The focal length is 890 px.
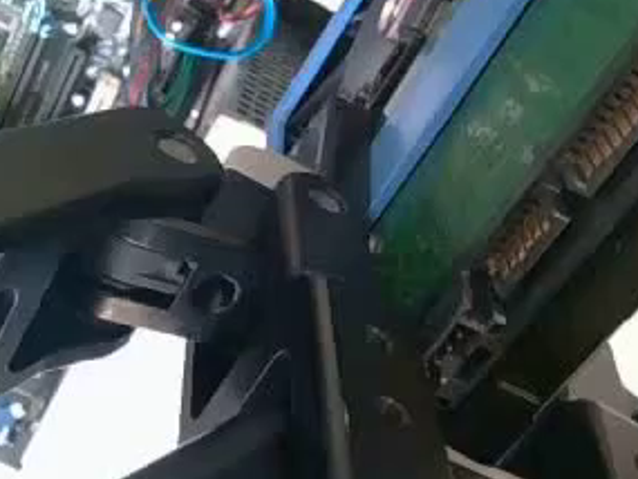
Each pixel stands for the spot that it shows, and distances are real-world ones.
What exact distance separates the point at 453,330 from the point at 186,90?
32.7 cm

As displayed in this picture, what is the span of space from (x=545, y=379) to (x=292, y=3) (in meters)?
0.285

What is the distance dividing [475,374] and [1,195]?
0.204ft

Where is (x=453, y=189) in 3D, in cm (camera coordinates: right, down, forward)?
(1.9, -0.7, 12.4)

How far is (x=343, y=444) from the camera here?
0.075 metres

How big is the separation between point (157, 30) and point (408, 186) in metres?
0.258

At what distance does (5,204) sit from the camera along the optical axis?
0.088 metres

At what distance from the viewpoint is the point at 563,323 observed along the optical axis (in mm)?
111

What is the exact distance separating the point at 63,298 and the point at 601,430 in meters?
0.066

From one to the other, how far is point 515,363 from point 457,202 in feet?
0.077

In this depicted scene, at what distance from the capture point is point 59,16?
1.466 ft

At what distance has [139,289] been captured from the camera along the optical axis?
11.1cm

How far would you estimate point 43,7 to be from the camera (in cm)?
44.2

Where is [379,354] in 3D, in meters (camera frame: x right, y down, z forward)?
(0.006, 0.011, 0.089)

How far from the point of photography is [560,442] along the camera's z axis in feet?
0.340

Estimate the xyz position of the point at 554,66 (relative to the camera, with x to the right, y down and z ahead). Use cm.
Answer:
(3.0, -2.2, 11.2)

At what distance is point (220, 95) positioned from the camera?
34.5 centimetres

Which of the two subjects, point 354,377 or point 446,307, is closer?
point 354,377

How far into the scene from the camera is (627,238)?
10.5cm

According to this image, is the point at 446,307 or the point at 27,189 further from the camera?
the point at 446,307
